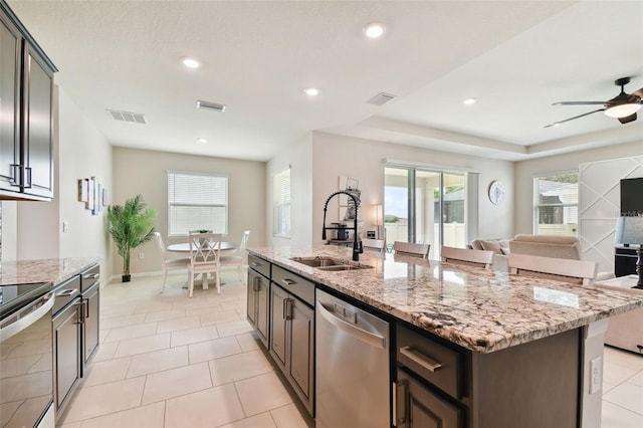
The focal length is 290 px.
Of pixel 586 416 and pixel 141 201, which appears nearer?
pixel 586 416

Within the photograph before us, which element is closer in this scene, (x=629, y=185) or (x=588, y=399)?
(x=588, y=399)

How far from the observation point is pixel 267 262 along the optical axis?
2.39 meters

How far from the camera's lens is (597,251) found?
18.4 feet

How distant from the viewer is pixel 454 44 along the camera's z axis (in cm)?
225

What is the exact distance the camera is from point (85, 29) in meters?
2.09

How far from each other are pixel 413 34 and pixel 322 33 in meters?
0.68

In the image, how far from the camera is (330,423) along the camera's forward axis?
1400 mm

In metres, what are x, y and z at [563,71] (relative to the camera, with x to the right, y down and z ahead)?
(2.57, -1.51, 3.06)

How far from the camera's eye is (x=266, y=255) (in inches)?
95.7

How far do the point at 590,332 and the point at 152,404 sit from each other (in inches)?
93.6

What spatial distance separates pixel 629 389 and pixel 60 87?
562cm

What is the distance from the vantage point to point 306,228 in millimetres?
4766

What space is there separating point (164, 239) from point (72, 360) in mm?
4561

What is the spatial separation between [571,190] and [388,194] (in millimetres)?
4181

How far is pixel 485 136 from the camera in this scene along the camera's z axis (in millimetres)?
5543

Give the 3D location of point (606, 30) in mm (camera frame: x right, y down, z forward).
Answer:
(2358, -1518, 2383)

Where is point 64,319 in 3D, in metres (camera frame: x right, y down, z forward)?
(-1.50, 0.62, 1.69)

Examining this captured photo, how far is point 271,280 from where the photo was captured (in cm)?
228

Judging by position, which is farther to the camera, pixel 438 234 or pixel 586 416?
pixel 438 234

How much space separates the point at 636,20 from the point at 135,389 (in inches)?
185

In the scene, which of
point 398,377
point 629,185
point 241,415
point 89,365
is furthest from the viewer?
point 629,185

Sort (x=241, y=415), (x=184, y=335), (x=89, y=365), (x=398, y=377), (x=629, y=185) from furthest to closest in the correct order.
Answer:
1. (x=629, y=185)
2. (x=184, y=335)
3. (x=89, y=365)
4. (x=241, y=415)
5. (x=398, y=377)
